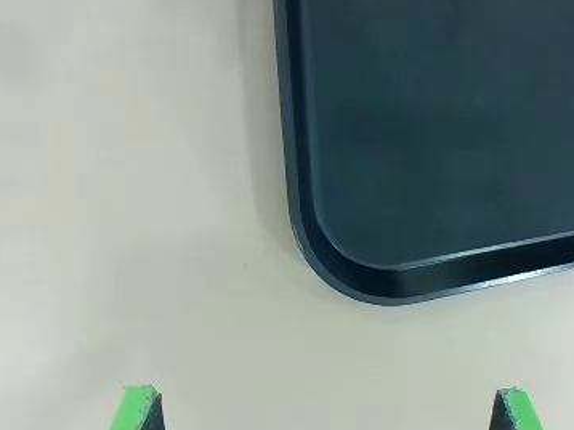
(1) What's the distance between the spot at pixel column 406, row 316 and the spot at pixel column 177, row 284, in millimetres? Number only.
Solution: 122
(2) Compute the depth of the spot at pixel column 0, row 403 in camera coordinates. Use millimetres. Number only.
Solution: 260
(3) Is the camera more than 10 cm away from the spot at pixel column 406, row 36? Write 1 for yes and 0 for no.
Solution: 1
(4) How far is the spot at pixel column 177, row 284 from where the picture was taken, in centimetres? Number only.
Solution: 26.4
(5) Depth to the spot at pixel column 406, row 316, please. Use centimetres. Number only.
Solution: 30.0
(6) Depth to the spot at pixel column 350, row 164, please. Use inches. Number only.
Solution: 10.3
